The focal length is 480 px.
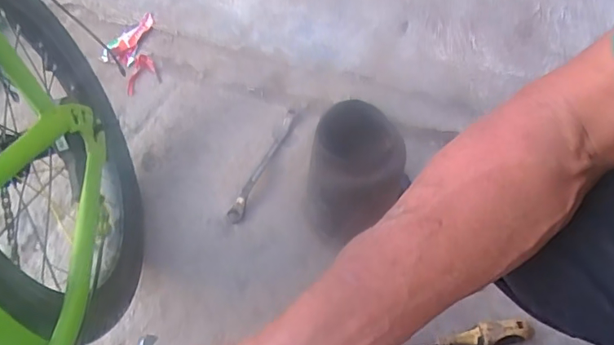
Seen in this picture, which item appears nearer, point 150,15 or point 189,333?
point 189,333

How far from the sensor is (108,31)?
3.173 feet

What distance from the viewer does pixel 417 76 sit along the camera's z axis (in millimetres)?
827

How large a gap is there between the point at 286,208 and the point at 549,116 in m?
0.502

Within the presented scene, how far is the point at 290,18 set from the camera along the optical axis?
0.918 meters

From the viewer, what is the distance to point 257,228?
734 millimetres

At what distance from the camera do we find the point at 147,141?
83.7 cm

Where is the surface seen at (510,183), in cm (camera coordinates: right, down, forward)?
(12.9, 0.7, 29.8)

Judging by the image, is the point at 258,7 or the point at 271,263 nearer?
the point at 271,263

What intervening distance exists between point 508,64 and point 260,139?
0.441 metres

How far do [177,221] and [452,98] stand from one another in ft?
1.608

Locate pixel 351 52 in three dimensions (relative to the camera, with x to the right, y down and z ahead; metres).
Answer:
(0.084, -0.223, 0.875)

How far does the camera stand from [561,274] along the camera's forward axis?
38.0 centimetres

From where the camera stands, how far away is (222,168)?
0.800 metres

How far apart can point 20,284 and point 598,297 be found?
1.555ft

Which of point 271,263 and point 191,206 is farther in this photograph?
point 191,206

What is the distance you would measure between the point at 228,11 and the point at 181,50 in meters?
0.122

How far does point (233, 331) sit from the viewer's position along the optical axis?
660 mm

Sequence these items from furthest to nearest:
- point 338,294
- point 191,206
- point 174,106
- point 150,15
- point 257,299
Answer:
point 150,15
point 174,106
point 191,206
point 257,299
point 338,294

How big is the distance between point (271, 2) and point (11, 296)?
2.307ft

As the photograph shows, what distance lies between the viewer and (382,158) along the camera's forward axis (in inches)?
23.70

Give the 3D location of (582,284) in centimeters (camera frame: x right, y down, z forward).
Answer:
(21.8, 8.8, 37.4)

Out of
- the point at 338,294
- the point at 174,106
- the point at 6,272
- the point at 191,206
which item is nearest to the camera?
the point at 338,294
